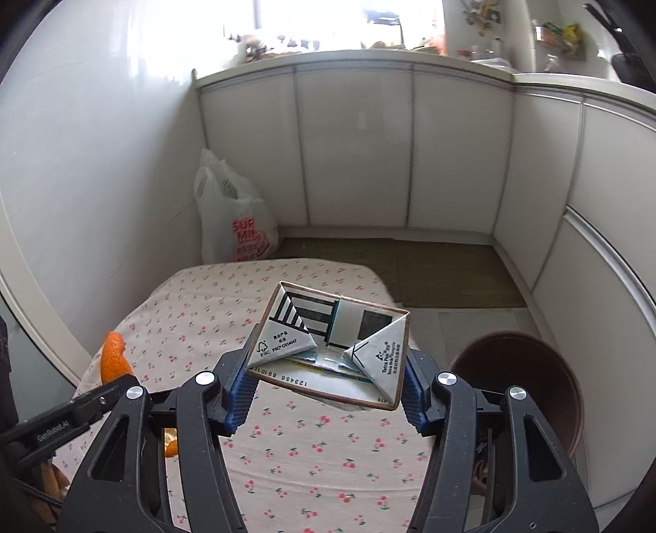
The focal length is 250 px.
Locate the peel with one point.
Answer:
[113, 355]

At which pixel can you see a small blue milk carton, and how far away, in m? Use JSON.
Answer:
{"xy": [334, 349], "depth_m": 0.090}

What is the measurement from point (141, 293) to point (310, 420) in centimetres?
65.4

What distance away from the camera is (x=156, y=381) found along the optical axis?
0.315 m

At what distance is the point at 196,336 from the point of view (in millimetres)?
395

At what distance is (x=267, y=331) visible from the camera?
9.3cm

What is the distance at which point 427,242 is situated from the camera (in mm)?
1043

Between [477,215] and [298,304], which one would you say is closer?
[298,304]

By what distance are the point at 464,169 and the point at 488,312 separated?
527 millimetres

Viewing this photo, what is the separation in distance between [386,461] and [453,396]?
0.815ft

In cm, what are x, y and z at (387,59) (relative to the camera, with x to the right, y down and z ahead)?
(19.5, -68.8, 60.6)

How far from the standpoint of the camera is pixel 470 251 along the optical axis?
0.980 meters

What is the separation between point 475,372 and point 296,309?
387 mm

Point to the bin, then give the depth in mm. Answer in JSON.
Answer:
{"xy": [529, 377], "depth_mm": 305}

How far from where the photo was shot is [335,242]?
108.7 cm

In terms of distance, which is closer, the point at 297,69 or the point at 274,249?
the point at 297,69

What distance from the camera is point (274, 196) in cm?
99.0

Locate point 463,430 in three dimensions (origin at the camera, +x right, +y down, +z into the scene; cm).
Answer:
(3.6, 4.3, 5.0)

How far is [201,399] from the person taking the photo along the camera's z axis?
2.54 inches

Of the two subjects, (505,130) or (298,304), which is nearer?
(298,304)
